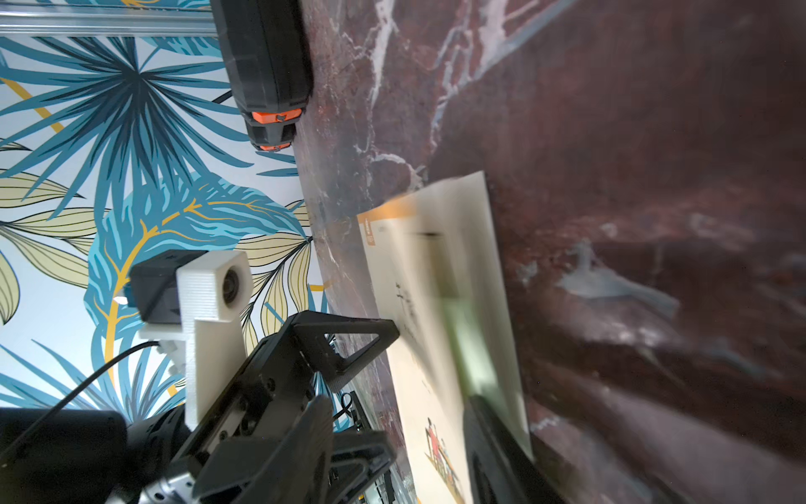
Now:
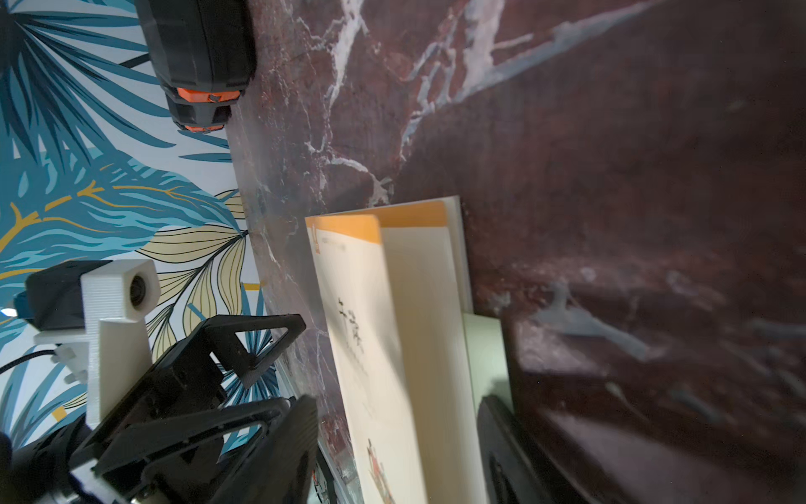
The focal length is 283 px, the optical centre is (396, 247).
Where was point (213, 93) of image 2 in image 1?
[279, 113]
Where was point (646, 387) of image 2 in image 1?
[679, 347]
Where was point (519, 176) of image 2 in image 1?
[536, 140]
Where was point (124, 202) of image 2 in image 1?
[216, 215]
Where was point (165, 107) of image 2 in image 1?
[245, 133]
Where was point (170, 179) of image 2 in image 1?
[250, 194]
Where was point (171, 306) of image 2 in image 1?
[251, 305]
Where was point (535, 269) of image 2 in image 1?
[557, 234]
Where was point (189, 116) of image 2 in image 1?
[263, 137]
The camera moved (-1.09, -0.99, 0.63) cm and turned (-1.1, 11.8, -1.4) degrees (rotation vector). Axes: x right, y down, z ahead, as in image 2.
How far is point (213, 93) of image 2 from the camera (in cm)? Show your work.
In image 1: (279, 113)
Lens distortion: small, but non-square pixels can throw off triangulation
Depth ~ 28.0 cm
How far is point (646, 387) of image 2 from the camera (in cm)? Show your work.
In image 1: (679, 347)
Lens distortion: small, but non-square pixels can throw off triangulation
Depth ~ 6.2 cm
